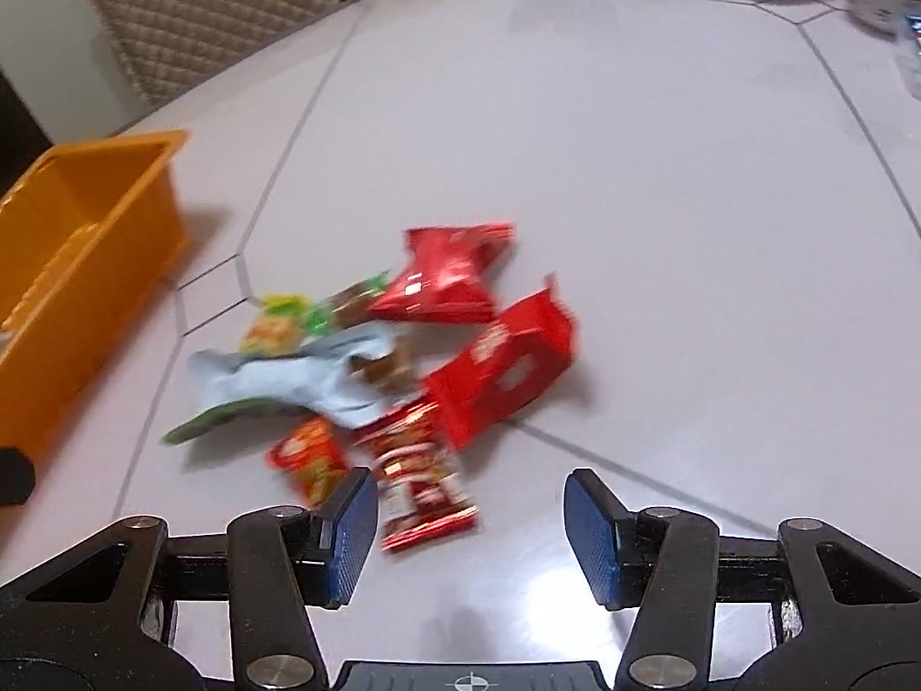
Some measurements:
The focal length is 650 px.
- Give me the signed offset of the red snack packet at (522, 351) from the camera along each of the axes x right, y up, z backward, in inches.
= [0.8, -0.4, -9.1]
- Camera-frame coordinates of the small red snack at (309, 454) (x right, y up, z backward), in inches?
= [-2.4, -1.9, -9.4]
